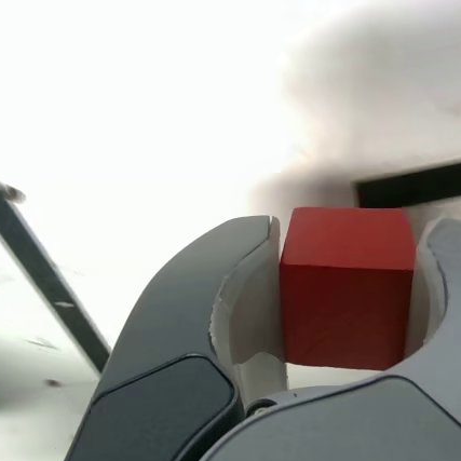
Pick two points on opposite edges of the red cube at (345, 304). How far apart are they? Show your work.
Physical span ≈ 5.0 cm
Edge pixels: (344, 366), (349, 208)
Apparent span = √((349 - 344)² + (366 - 208)²) = 158 px
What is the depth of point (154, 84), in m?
0.18
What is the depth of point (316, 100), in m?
0.18
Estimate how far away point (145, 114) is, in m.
0.18
